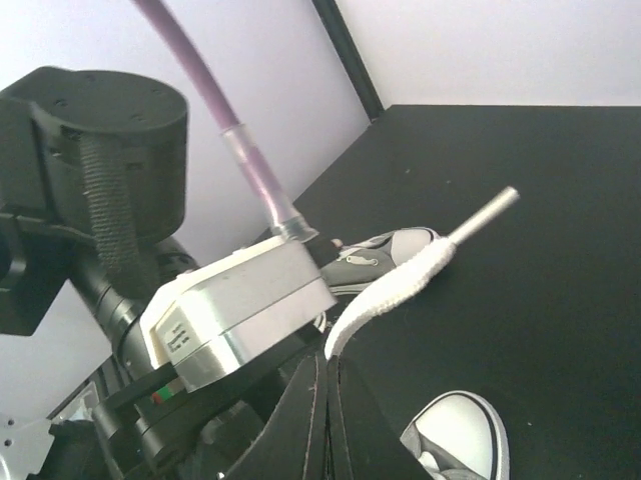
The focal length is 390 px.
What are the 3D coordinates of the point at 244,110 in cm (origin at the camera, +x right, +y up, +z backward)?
(-13.0, 23.7, -71.0)

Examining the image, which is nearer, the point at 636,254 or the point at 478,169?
the point at 636,254

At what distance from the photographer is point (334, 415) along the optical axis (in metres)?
0.070

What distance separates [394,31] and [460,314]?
1.752 ft

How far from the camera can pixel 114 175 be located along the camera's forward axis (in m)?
0.144

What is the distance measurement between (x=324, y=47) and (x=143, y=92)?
0.692 metres

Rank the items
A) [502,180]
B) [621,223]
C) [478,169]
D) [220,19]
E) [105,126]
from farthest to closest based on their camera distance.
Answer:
[220,19], [478,169], [502,180], [621,223], [105,126]

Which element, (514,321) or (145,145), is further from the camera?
(514,321)

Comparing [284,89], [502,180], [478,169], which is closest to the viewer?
[502,180]

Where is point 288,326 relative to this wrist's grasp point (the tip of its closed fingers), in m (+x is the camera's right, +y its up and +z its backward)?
(-0.010, 0.009, -0.014)

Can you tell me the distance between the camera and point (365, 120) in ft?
2.858

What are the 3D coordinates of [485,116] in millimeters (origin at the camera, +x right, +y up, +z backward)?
(281, 208, -649)

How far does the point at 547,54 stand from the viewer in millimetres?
541

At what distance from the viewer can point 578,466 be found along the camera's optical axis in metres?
0.295

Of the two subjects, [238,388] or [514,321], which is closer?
[238,388]

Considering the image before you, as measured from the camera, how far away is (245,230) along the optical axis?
30.56 inches

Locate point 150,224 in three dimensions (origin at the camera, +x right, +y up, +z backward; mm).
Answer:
(-72, 7, -169)

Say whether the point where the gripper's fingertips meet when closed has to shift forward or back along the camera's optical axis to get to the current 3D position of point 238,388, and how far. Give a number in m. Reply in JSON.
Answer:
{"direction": "forward", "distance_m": 0.053}

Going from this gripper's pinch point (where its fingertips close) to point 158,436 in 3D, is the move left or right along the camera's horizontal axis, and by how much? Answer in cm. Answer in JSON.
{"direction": "left", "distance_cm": 5.5}

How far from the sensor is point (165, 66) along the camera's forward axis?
0.628 m

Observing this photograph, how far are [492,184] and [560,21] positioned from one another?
0.728ft

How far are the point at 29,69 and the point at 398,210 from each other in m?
0.559

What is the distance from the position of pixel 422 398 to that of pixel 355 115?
0.633 m

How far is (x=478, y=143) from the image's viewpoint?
611 millimetres

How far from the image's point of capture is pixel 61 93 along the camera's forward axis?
0.489ft

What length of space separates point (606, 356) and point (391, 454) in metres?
0.375

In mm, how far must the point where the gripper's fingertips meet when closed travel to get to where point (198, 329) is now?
39
